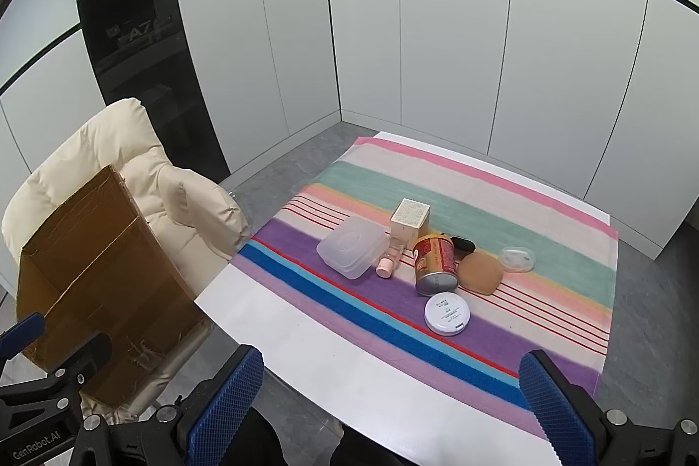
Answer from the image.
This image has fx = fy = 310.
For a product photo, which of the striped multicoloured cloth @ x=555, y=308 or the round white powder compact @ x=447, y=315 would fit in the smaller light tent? the round white powder compact
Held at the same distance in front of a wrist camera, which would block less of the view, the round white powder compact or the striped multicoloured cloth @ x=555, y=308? the round white powder compact
